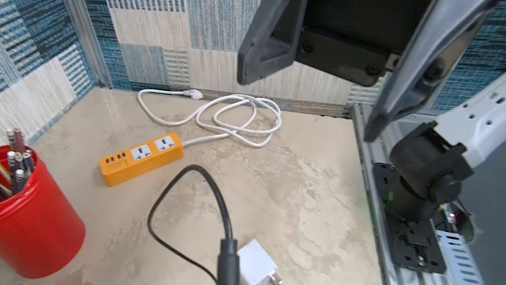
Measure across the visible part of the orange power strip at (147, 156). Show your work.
True size ≈ 15.3 cm
Opposite edges: (102, 173), (181, 145)
Apparent size = sqrt((181 - 102)^2 + (173 - 145)^2) = 84 px
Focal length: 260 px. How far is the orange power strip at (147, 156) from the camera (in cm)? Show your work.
Depth = focal length * true size / apparent size = 260 * 15.3 / 84 = 47.4 cm
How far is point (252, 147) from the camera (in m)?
0.57
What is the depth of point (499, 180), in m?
0.49
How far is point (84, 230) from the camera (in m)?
0.43
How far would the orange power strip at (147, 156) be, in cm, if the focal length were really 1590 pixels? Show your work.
Depth = focal length * true size / apparent size = 1590 * 15.3 / 84 = 289.6 cm
